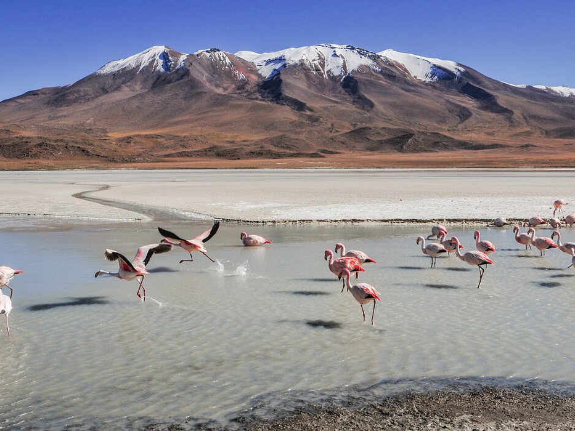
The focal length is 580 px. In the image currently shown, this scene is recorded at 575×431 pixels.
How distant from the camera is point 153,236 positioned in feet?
49.6

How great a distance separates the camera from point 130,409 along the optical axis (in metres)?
4.88

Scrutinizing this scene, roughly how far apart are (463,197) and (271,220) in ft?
35.6

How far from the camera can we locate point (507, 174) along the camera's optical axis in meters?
47.7

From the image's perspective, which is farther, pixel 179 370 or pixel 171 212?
pixel 171 212

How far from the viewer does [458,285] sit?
9.44 m

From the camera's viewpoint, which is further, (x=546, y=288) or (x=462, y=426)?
(x=546, y=288)

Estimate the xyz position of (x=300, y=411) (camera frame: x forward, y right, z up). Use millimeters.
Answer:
(4814, 107, -1627)

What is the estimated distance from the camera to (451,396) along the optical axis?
5.09 m

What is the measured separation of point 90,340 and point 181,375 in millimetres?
1645

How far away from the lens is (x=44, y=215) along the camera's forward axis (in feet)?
65.4

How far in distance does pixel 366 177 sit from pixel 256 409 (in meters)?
41.5

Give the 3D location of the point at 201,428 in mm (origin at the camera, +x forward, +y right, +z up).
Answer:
(4553, -678, -1672)

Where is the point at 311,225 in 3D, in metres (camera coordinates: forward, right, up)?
(17.40, 0.72, -0.29)

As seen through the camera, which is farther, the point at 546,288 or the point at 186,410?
the point at 546,288

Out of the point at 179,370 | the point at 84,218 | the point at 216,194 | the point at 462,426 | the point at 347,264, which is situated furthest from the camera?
the point at 216,194

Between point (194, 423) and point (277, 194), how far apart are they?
23.3 metres

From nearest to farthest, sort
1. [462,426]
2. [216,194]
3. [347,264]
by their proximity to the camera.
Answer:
[462,426] → [347,264] → [216,194]

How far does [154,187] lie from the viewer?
34.1m

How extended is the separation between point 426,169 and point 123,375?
57818 millimetres

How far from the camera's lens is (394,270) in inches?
419

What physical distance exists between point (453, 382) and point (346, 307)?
2.81m

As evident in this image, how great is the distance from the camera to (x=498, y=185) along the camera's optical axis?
33.9 meters
